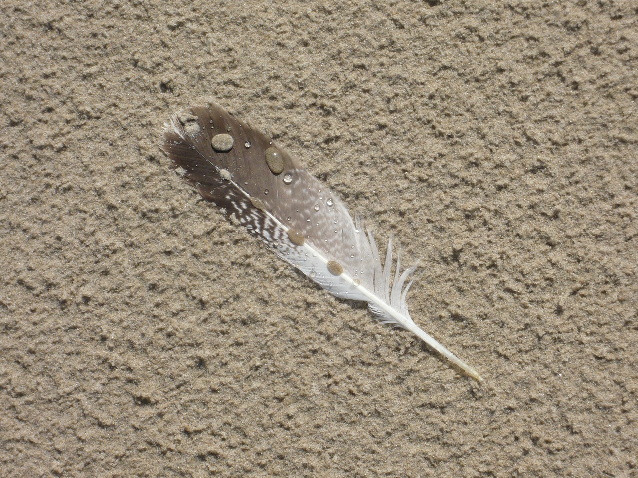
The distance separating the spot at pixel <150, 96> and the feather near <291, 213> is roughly 0.064m.
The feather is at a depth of 0.197m.
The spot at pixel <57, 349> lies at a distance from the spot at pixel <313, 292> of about 0.091m.
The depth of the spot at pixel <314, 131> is 0.197m.
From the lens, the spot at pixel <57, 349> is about 0.197m away.
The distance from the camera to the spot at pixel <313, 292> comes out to 0.197m.
